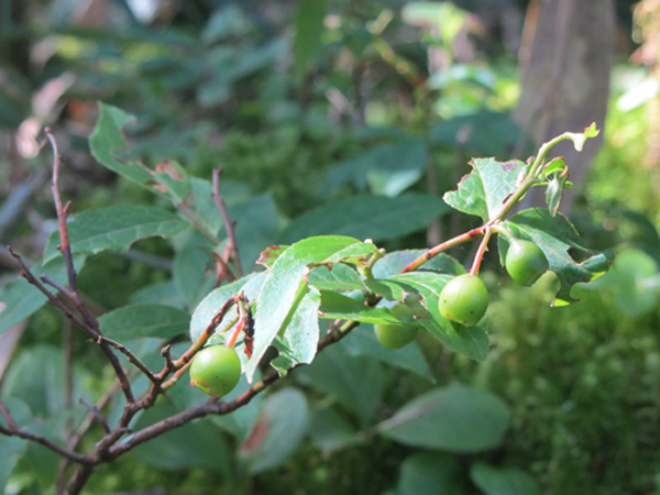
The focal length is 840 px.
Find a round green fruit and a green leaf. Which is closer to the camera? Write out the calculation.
Round green fruit: at (216, 370), depth ≈ 13.6 cm
Green leaf: at (367, 218), depth ≈ 22.5 cm
Compare the depths: 13.6 < 22.5
Answer: round green fruit
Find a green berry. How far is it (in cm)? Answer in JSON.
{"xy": [464, 299], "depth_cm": 13.8}
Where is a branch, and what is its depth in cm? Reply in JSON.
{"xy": [227, 220], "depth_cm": 19.8}
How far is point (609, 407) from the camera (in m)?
0.272
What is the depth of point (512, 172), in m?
0.150
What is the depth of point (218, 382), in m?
0.136
